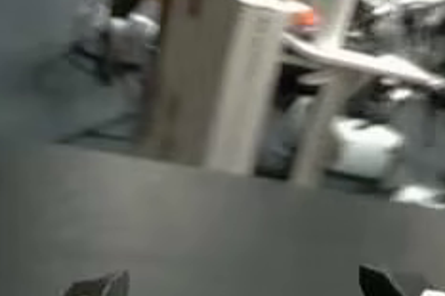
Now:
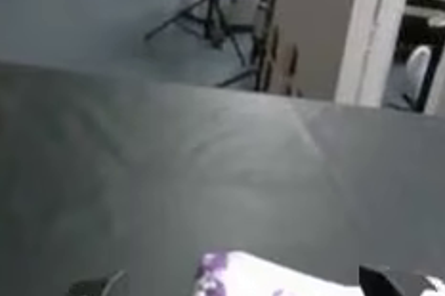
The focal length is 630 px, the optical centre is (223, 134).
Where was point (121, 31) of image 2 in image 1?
[7, 61]
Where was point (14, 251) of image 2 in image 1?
out of view
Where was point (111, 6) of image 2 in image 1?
[0, 34]
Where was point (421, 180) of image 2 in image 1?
[250, 252]
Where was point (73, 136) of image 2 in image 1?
out of view
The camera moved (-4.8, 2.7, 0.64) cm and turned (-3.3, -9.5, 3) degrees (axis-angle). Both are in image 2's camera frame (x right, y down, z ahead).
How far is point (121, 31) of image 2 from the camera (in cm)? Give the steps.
Same point in image 1: (7, 61)
Lens distortion: small
With the camera's turn undone = (7, 61) rotated by (3.3, 9.5, -3) degrees = (113, 36)
Parallax in x = 113 − 121 = -8 px, too small to triangulate
Depth ≈ 353.1 cm
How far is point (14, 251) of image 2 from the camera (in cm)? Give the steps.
Same point in image 1: out of view, so can't triangulate
Depth ≈ 35.7 cm
